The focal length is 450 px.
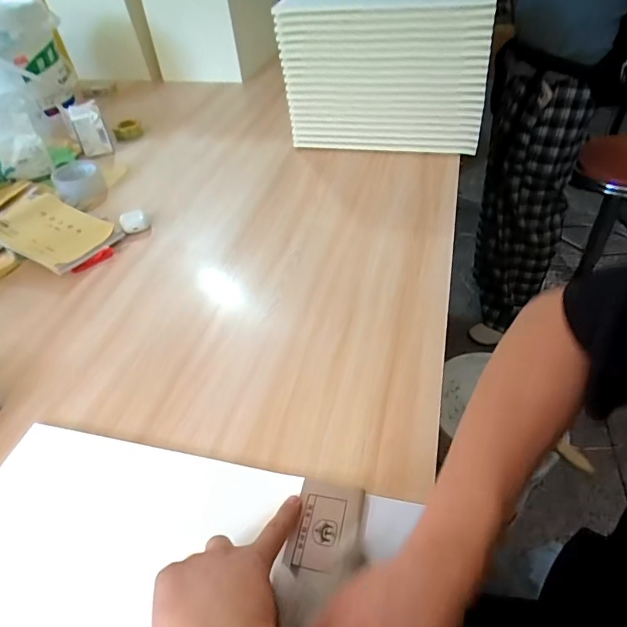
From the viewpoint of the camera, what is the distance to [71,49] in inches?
56.21

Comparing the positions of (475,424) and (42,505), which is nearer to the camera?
(475,424)

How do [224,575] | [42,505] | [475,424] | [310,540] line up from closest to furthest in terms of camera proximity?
[224,575] → [475,424] → [310,540] → [42,505]

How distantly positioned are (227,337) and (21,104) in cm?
82.2

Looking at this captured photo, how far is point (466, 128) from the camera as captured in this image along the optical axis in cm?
86.7

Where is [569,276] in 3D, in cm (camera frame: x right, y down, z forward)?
(96.5, -13.8, 171.3)

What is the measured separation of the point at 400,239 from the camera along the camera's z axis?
2.634 feet

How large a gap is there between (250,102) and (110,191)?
1.789 ft

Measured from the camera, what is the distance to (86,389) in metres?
0.541

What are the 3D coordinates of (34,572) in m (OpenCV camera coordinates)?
(-0.258, 0.239, 0.420)

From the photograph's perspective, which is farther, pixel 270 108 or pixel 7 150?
pixel 270 108

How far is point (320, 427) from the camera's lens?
1.675 ft

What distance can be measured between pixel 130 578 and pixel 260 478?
0.469ft

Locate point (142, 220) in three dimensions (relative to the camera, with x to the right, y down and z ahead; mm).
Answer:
(-298, -162, 789)

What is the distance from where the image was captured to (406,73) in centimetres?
84.8

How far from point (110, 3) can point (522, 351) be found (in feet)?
4.805

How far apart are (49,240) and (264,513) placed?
0.575 metres

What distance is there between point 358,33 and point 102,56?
3.338 ft

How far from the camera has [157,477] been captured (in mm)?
465

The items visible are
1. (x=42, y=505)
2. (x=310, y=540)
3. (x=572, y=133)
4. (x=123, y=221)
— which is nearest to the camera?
(x=310, y=540)

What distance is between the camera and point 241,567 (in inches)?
12.17

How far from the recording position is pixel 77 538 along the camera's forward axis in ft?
1.439

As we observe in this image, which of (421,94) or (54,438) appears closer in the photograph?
(54,438)
